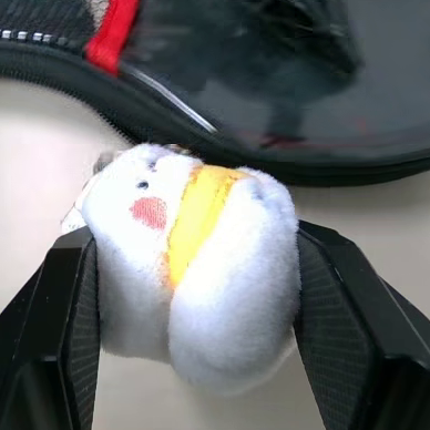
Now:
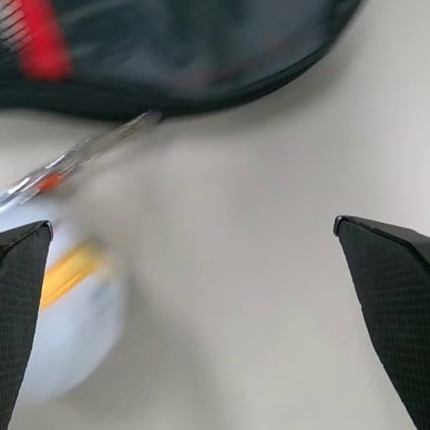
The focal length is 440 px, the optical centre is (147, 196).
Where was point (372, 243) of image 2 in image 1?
on the gripper
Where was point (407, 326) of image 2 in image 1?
on the gripper
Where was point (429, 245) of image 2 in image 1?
on the gripper
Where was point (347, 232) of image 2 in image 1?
on the gripper
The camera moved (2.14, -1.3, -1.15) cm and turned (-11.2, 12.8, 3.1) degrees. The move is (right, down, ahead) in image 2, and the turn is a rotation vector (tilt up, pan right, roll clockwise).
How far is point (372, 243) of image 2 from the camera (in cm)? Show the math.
In image 1: it moves with the camera, so can't triangulate
Depth by eye ≈ 9.1 cm
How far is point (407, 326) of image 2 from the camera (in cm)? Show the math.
In image 1: it moves with the camera, so can't triangulate
Depth by eye ≈ 7.7 cm
